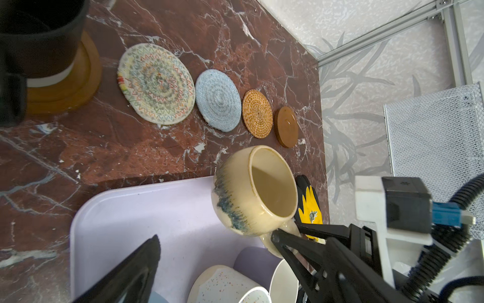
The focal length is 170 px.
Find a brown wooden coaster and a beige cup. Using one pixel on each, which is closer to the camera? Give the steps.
Brown wooden coaster: at (256, 106), depth ≈ 39.5 cm
Beige cup: at (254, 192), depth ≈ 17.0 cm
Compare the depths: 17.0 < 39.5
Closer to the camera: beige cup
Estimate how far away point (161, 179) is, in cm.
24.1
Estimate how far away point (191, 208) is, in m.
0.265
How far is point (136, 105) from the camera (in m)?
0.221
